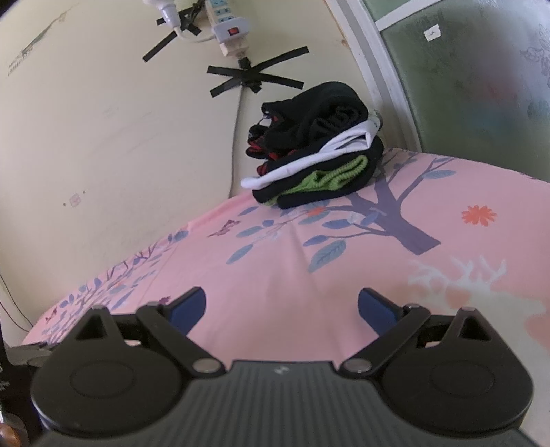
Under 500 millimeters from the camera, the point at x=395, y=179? Yes
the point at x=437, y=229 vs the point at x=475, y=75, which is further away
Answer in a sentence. It would be the point at x=475, y=75.
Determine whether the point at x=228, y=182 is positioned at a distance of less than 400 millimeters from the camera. No
